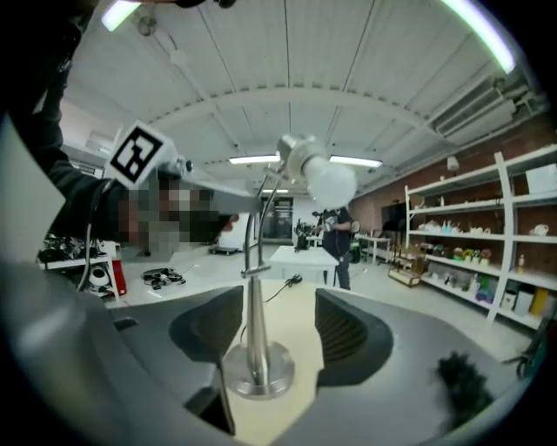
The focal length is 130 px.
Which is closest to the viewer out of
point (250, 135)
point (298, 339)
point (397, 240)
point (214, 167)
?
point (298, 339)

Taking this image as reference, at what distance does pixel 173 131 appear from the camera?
1894 mm

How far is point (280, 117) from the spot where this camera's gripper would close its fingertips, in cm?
258.5

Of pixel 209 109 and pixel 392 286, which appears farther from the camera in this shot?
pixel 392 286

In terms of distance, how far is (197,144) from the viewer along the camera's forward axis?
2.502 meters

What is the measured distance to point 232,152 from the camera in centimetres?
303.4

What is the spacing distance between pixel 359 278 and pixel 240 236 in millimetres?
3964

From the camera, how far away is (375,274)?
2.538m

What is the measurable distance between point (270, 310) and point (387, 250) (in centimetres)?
440.4

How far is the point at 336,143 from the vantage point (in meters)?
2.528

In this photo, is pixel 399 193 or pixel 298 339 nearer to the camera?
pixel 298 339

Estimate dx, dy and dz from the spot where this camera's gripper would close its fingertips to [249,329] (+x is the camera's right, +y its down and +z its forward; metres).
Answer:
(-0.045, 0.120, 0.068)

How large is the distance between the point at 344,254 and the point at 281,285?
3.910 ft

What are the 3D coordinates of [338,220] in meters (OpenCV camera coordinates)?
(0.734, -0.033, 1.577)

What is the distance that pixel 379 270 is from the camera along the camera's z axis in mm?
2785

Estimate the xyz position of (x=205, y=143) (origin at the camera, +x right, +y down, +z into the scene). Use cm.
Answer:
(-175.7, -187.0, 252.0)

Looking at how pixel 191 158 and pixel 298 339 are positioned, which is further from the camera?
pixel 191 158

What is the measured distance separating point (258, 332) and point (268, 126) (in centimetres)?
280.3

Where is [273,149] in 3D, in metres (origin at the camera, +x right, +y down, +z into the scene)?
(-0.183, -1.824, 2.963)

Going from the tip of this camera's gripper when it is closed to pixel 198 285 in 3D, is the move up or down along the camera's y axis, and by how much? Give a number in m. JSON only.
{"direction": "down", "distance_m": 1.037}

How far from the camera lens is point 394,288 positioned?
1.763 m

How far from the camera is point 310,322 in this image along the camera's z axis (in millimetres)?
388

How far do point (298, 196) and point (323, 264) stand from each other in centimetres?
390.9

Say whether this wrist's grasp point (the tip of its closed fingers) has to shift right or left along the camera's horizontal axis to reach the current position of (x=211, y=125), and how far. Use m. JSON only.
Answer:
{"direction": "left", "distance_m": 1.314}

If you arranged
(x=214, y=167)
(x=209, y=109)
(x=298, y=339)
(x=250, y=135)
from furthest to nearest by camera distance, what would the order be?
(x=214, y=167) > (x=250, y=135) > (x=209, y=109) > (x=298, y=339)

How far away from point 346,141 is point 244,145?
7.637 ft

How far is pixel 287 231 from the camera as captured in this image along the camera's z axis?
4874 millimetres
